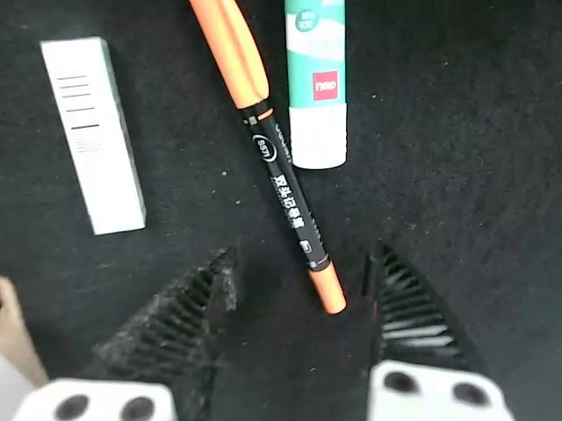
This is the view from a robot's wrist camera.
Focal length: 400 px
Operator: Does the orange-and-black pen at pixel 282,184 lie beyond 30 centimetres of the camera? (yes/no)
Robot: no
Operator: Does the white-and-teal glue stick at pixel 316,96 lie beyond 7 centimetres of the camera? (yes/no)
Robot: yes
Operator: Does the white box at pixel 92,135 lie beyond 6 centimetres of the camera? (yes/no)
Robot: yes
